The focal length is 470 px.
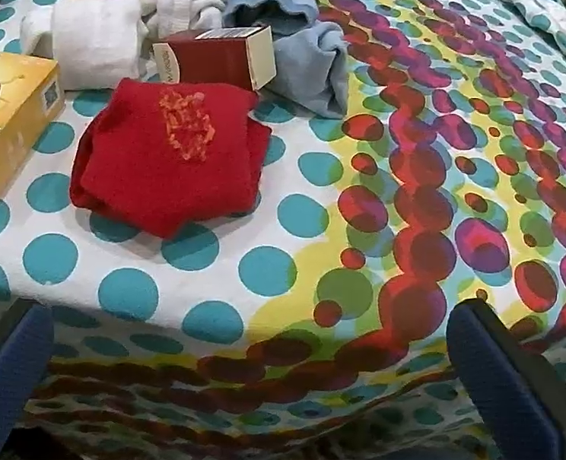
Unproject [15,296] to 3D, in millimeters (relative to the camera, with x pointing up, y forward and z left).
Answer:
(-32, 180, 115)

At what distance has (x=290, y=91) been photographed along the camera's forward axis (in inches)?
10.20

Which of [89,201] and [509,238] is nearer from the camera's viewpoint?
[89,201]

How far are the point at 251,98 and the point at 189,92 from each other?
0.128ft

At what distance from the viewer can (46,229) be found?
0.19 metres

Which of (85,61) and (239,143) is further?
(85,61)

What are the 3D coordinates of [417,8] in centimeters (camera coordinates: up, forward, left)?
(20.9, 40.5, -13.4)

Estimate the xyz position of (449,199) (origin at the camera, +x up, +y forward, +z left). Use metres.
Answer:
(0.015, 0.248, -0.092)

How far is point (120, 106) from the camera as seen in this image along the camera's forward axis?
0.17m

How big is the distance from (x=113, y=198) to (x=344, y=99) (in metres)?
0.15

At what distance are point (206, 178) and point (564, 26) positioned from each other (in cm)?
48.1

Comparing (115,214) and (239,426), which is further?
(239,426)

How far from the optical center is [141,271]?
0.19 metres

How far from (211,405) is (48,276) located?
5.07 inches

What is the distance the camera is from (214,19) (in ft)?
0.85

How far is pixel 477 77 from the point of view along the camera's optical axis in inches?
13.32

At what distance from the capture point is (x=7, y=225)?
188 millimetres

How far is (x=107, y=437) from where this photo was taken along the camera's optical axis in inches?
14.85

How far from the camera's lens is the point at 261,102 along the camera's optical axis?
272 mm

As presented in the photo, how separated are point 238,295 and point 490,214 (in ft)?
0.49

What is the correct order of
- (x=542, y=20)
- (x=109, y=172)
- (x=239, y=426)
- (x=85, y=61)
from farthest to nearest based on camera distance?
(x=542, y=20) → (x=239, y=426) → (x=85, y=61) → (x=109, y=172)

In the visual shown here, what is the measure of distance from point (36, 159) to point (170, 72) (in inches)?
3.47

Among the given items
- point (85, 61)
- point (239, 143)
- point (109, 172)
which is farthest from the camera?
point (85, 61)
